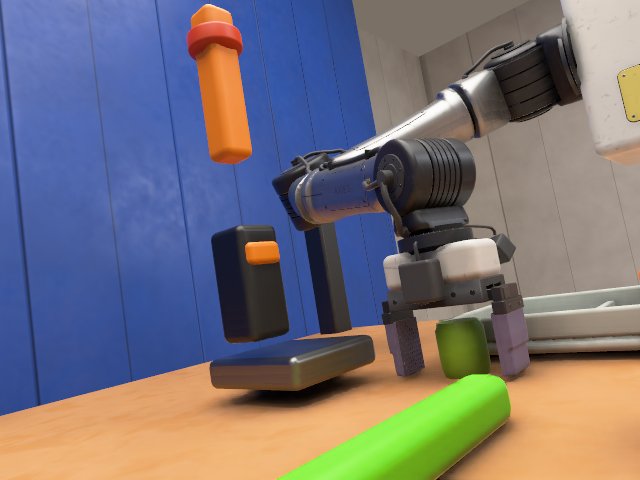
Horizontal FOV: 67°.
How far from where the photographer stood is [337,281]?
3.536 ft

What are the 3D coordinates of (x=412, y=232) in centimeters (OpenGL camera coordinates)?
(8.4, 0.7, -43.8)

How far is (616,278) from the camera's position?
2528 millimetres

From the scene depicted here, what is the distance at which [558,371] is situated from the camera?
395mm

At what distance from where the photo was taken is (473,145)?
3.03m

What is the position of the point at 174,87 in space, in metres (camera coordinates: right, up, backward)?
(-0.420, 0.440, -1.389)

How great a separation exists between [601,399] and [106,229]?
1112mm

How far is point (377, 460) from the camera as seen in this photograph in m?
0.19

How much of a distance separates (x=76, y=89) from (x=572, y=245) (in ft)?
8.27

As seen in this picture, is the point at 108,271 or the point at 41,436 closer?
the point at 41,436

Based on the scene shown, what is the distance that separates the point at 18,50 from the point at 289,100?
87.3 cm

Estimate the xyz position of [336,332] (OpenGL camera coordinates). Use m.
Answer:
(0.036, -0.202, -1.049)

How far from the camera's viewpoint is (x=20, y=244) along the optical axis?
1023 millimetres

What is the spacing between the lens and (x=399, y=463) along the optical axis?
0.655 ft

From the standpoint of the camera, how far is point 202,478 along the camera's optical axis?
28.1 cm

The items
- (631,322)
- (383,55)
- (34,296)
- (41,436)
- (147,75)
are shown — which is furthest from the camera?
(383,55)

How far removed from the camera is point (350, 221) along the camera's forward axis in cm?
187.4

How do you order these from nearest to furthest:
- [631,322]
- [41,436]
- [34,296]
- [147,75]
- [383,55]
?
[631,322] → [41,436] → [34,296] → [147,75] → [383,55]

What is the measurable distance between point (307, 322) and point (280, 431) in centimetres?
125.4

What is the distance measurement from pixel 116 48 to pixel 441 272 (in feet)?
3.94

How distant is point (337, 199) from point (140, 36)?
1062mm
